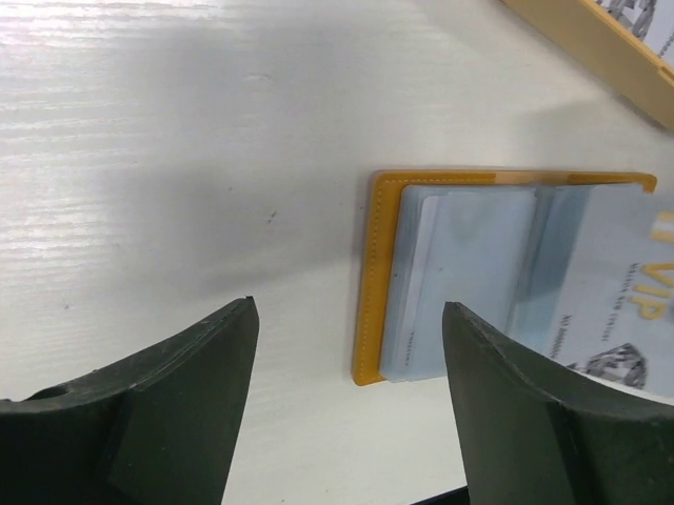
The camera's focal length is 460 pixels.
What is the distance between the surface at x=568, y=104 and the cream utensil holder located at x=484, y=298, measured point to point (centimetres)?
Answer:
not in the image
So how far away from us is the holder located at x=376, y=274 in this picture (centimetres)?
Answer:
19.6 cm
